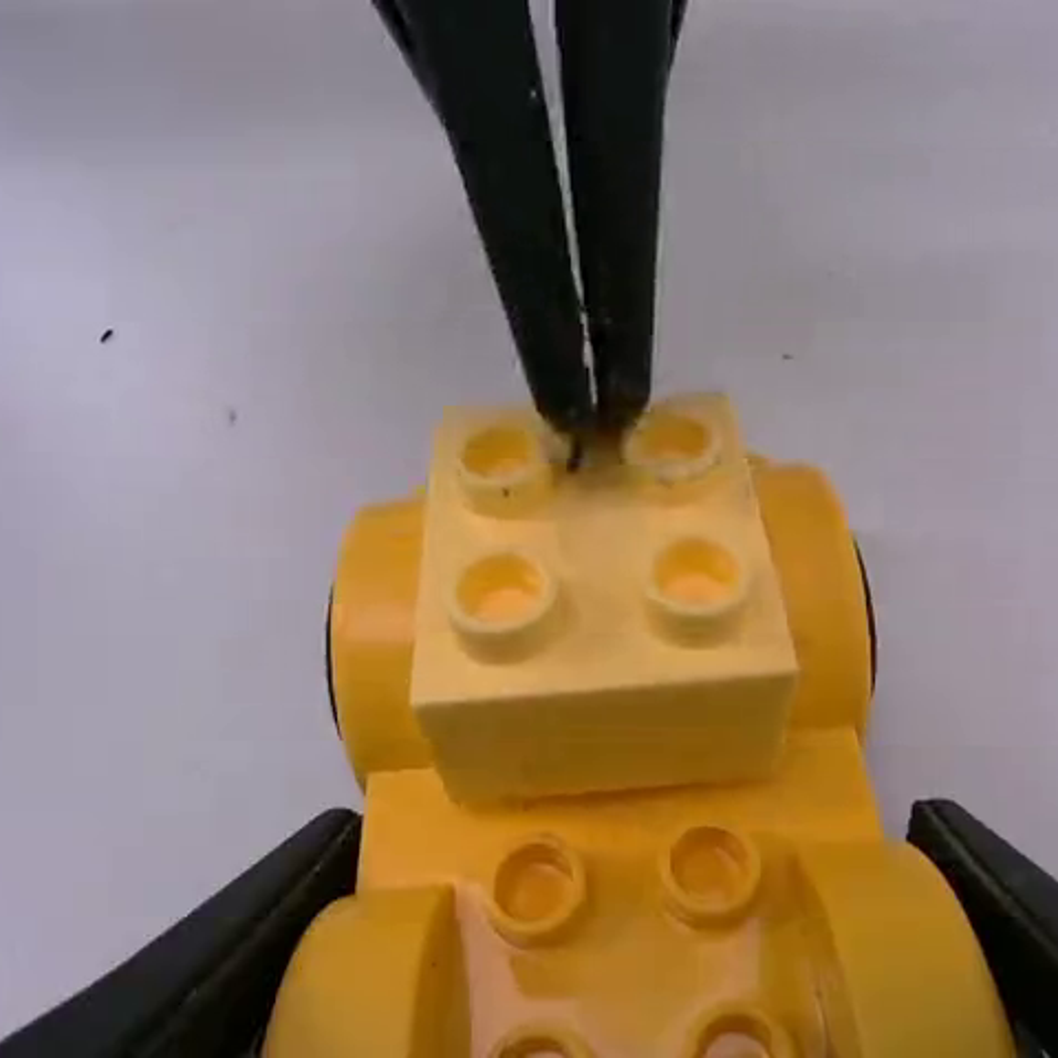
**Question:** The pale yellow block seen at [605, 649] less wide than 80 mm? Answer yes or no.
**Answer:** yes

